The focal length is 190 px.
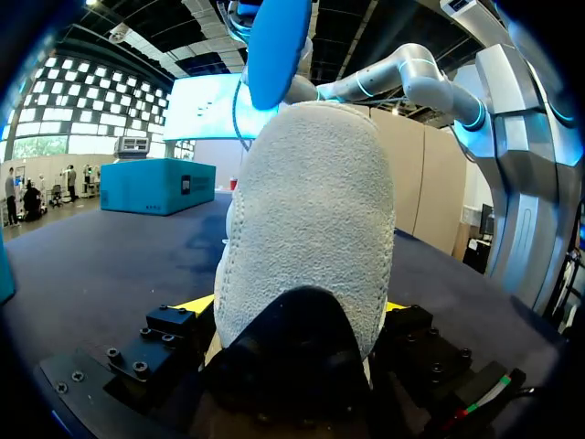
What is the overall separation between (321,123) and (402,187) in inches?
97.36

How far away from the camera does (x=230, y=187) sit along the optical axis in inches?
76.36

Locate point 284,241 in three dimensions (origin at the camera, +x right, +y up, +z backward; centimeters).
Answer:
(-0.2, -0.6, -6.4)

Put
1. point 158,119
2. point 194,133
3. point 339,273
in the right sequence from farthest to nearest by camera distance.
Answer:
point 158,119
point 194,133
point 339,273

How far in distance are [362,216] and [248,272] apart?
0.045 metres

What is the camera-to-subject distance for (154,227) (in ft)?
1.019

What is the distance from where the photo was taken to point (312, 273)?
0.062 m

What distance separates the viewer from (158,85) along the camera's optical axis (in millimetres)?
3508

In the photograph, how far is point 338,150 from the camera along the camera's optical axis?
6.7 cm

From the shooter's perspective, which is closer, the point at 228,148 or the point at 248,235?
the point at 248,235

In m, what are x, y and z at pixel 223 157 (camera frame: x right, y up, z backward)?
(-0.923, 0.908, -2.432)

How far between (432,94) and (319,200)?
0.519 meters

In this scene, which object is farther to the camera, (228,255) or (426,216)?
(426,216)

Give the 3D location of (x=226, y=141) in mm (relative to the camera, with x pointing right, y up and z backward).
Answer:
(-881, 1127, -2365)

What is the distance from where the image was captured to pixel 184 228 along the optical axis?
0.331 meters

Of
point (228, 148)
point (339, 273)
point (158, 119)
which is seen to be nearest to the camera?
point (339, 273)

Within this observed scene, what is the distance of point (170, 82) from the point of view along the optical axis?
3534 mm

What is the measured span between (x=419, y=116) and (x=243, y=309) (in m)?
5.843

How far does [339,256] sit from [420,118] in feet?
19.101

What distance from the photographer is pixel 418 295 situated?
0.550 feet

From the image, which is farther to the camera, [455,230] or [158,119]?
[158,119]

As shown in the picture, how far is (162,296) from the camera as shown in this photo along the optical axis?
0.429 feet
